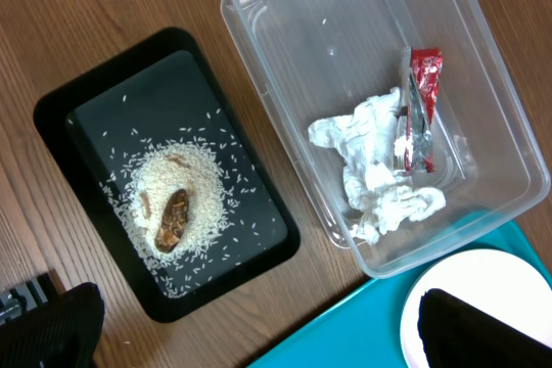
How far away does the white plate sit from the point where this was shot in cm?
roughly 39.3 cm
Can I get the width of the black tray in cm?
roughly 19.2 cm
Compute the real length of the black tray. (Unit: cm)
roughly 28.2 cm
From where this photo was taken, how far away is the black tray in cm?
roughly 36.8 cm
